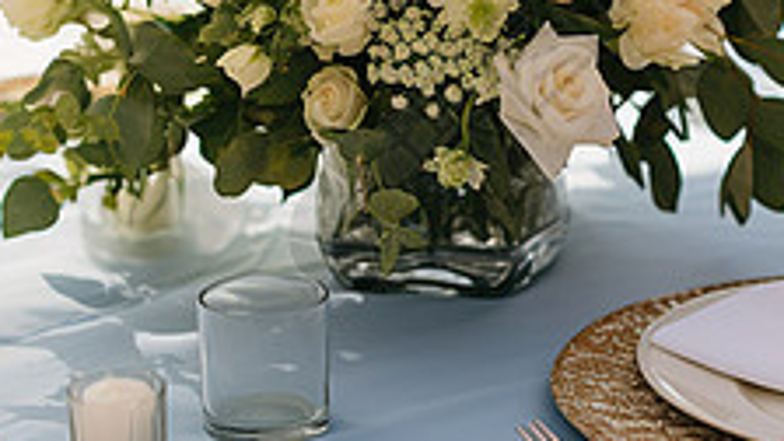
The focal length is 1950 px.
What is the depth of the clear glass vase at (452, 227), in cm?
133.1
